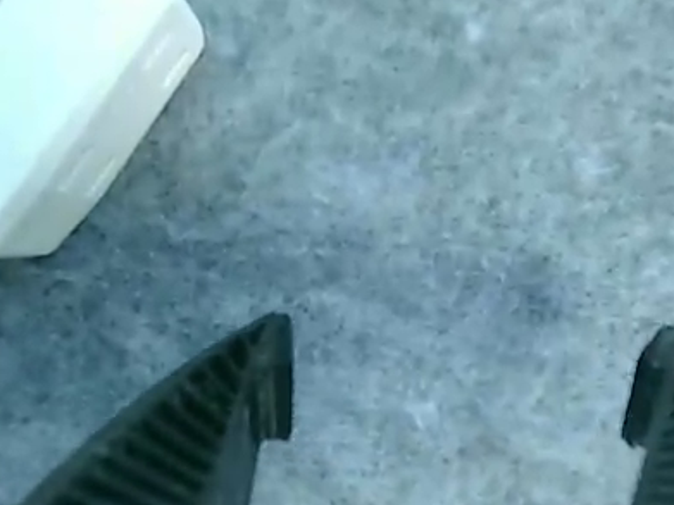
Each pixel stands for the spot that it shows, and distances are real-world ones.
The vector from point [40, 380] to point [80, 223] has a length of 2.7 cm.
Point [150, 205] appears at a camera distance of 13.4 cm.
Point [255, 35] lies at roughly 13.3 cm from the camera.
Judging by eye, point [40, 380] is 13.4 cm from the camera.
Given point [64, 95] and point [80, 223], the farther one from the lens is point [80, 223].
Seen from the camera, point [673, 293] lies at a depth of 13.5 cm.
